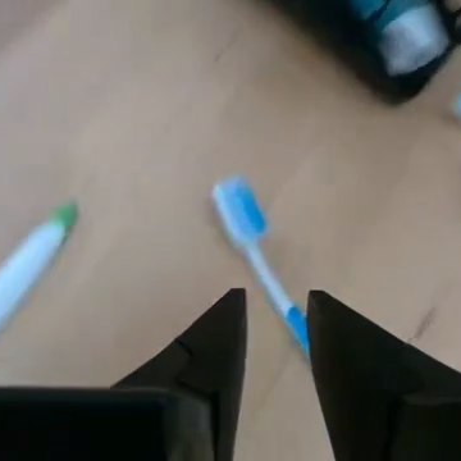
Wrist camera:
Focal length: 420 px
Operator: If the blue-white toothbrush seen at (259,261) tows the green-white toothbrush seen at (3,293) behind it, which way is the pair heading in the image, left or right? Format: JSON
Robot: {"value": "right"}
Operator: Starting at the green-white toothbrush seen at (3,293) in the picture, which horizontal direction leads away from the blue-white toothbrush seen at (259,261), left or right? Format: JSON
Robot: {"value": "left"}
